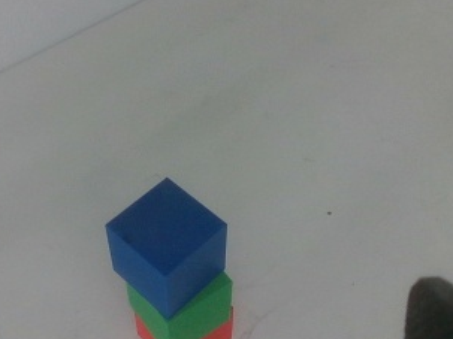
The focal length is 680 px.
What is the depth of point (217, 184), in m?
0.601
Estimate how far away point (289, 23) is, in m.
0.740
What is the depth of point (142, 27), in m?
0.752
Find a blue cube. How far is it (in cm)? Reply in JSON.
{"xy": [165, 232], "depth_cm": 38.1}
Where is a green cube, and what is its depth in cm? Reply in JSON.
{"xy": [202, 315], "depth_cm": 42.5}
